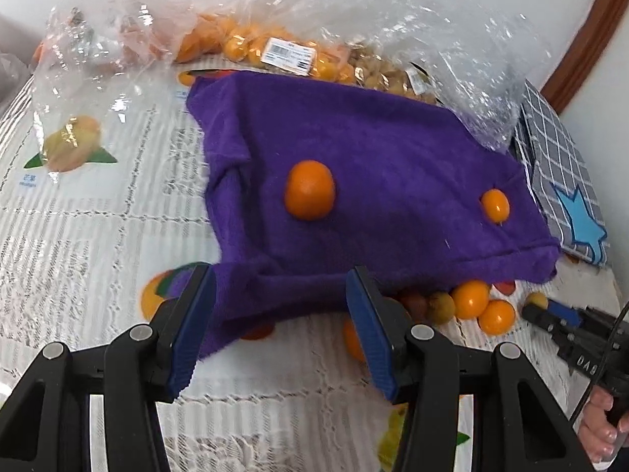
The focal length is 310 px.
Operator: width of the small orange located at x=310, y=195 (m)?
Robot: 0.035
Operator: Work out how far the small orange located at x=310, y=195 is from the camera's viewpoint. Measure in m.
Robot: 0.205
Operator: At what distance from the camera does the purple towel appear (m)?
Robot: 0.290
